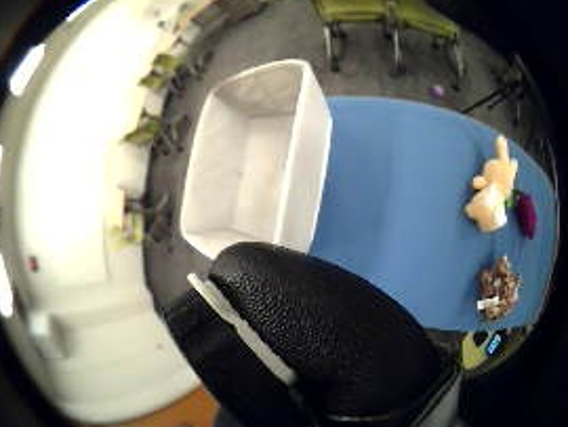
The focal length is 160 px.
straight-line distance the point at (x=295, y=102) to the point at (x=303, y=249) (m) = 0.280
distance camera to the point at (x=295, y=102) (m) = 0.281
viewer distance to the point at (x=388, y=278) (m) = 0.307
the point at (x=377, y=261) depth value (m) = 0.318
